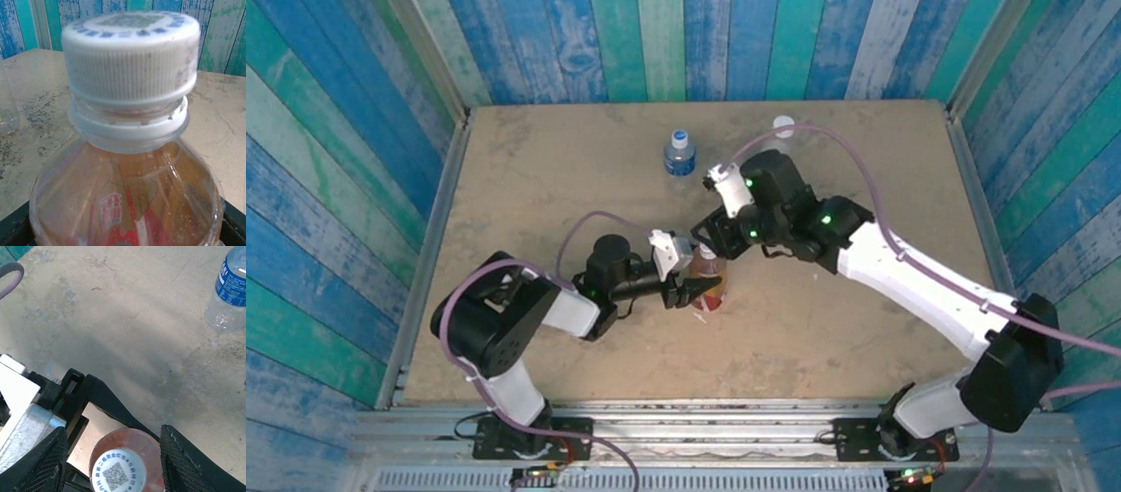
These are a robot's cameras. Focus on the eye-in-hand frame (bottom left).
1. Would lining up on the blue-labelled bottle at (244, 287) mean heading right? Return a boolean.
true
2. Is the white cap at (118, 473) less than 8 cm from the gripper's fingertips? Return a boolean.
true
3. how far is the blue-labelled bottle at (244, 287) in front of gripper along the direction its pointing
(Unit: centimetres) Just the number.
17.9
